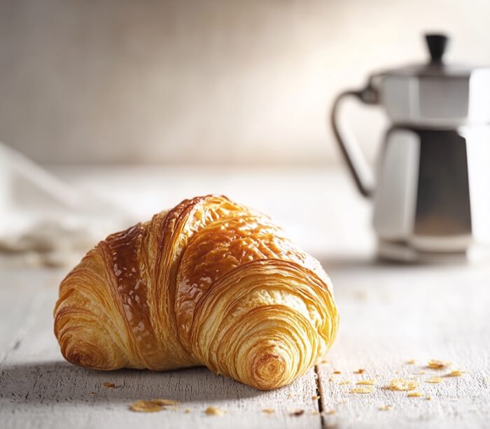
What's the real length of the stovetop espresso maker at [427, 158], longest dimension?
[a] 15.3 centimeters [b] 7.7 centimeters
[a] 15.3 centimeters
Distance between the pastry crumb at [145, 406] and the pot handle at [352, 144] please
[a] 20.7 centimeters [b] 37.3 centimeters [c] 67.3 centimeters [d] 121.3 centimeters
[b] 37.3 centimeters
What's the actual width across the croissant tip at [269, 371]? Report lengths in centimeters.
1.8 centimeters
